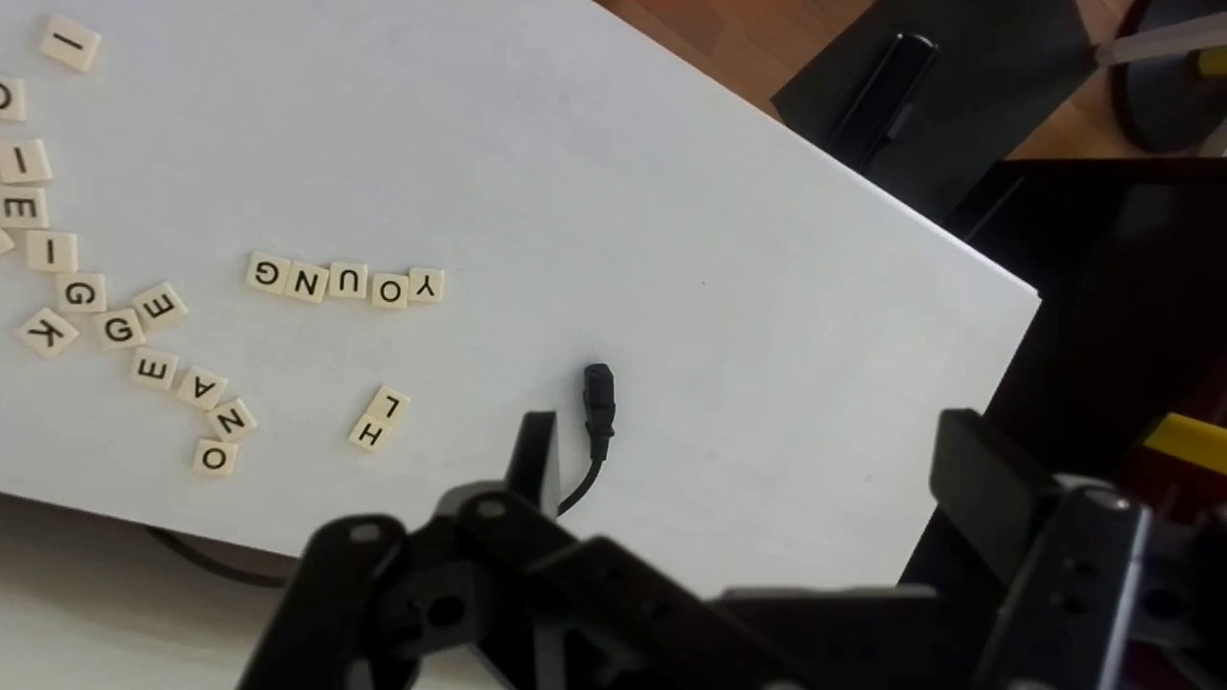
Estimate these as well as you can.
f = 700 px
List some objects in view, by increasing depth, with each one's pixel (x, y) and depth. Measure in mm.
1. black power cable: [173, 541], 390 mm
2. black power cable: [598, 395], 426 mm

